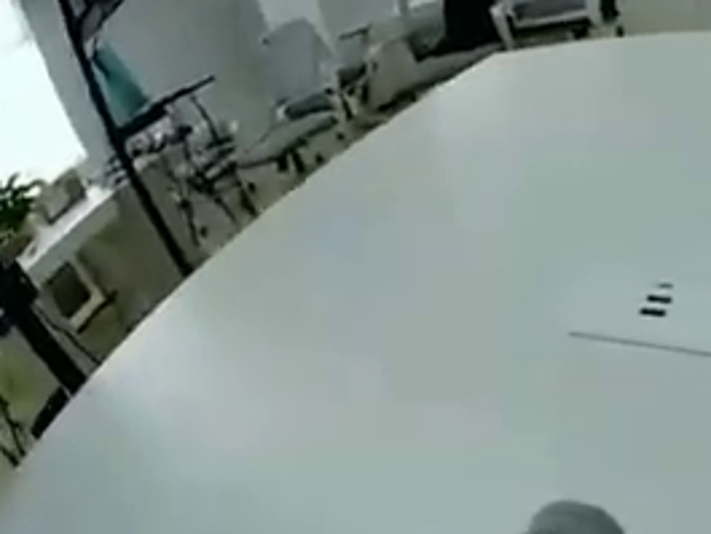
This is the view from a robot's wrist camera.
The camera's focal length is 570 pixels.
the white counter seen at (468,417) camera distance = 253 millimetres
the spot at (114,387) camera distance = 498 millimetres
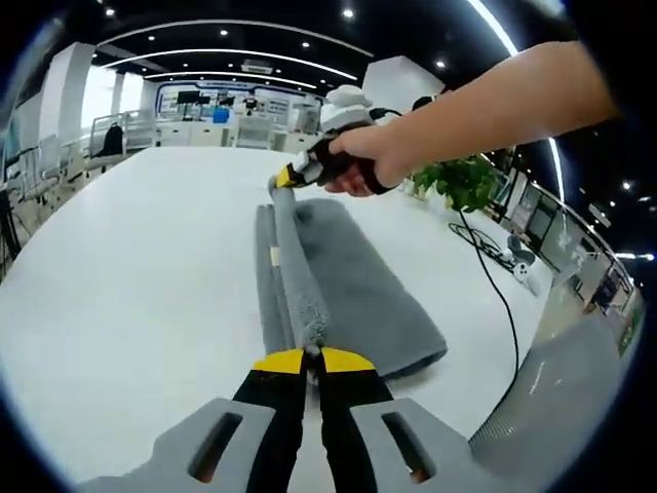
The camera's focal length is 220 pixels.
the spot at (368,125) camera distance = 268 millimetres
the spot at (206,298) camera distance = 196 millimetres
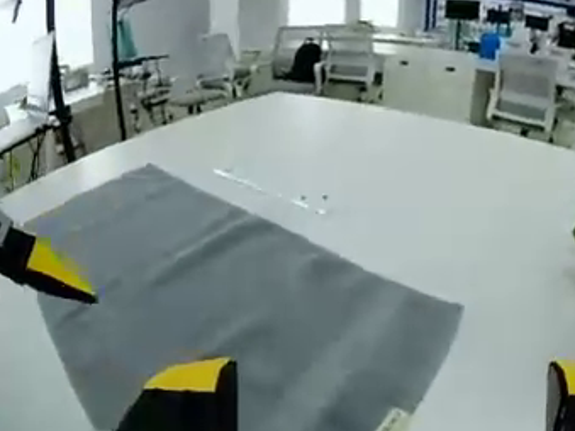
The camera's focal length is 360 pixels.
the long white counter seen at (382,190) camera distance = 591 millimetres
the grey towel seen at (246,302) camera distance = 393 millimetres
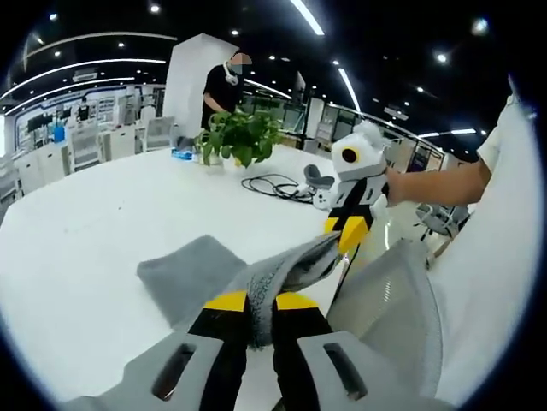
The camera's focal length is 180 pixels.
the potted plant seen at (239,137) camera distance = 705 millimetres
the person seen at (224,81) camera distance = 1422 millimetres
